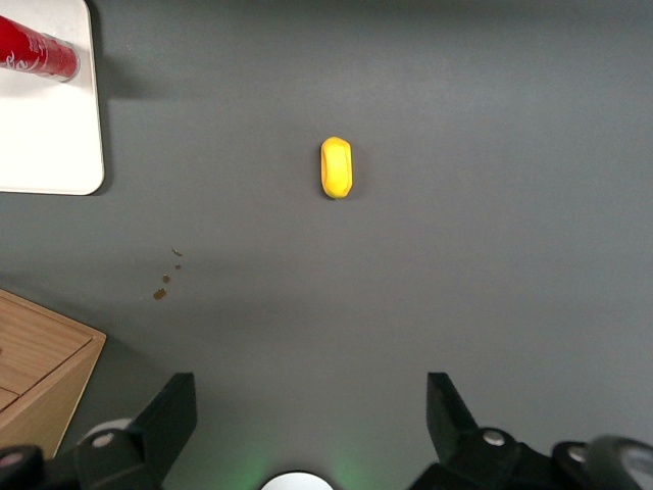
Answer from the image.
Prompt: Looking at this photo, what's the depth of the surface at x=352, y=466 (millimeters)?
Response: 694 mm.

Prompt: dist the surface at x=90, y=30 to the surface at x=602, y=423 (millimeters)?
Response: 1023 mm.

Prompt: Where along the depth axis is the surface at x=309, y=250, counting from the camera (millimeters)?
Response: 597 mm.

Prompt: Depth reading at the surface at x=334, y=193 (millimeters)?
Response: 543 mm.

